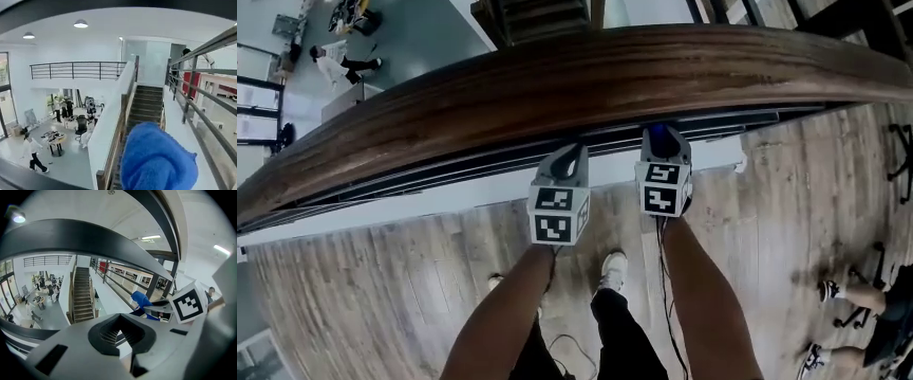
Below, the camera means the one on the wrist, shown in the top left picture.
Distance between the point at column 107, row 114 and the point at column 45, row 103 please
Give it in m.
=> roughly 7.521 m
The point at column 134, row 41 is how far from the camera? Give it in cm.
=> About 763.8 cm from the camera.
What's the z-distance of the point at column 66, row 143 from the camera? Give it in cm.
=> Close to 609.9 cm.
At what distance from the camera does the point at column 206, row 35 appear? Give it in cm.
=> The camera is 488.7 cm from the point at column 206, row 35.
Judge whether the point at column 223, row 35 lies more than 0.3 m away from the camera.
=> yes
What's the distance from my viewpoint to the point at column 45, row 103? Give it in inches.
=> The depth is 355.6 in.
